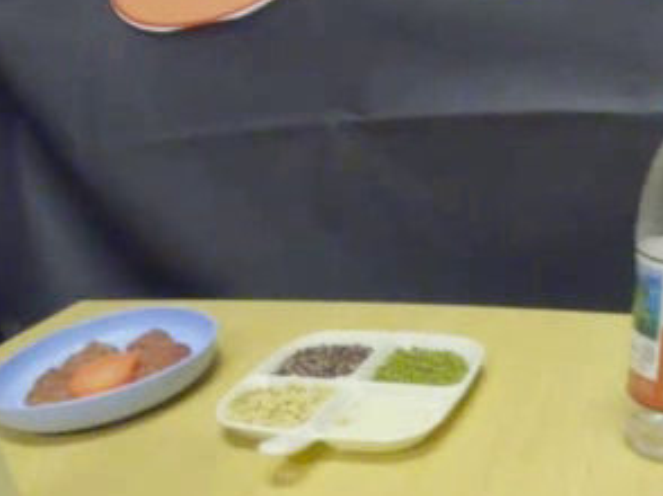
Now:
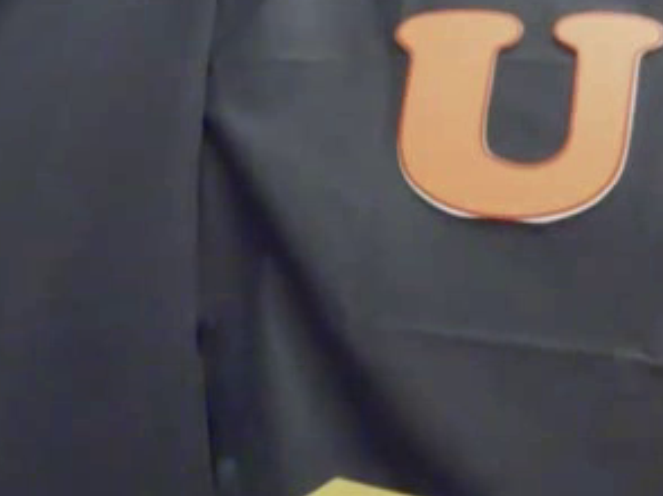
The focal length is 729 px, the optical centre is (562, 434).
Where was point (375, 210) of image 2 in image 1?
[94, 48]
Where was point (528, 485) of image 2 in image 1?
[262, 275]
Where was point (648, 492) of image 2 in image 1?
[378, 260]
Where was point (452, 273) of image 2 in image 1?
[164, 84]
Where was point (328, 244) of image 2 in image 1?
[56, 88]
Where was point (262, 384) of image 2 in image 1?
[24, 234]
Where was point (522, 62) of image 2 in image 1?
out of view
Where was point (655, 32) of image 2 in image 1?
out of view
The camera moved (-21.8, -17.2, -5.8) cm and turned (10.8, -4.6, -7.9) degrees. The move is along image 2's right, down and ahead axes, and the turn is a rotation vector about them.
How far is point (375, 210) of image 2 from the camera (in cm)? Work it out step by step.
In image 1: (94, 48)
Lens distortion: too large to triangulate
Estimated depth ≈ 81.0 cm
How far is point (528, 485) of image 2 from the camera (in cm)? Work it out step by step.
In image 1: (262, 275)
Lens distortion: too large to triangulate
Estimated depth ≈ 88.1 cm
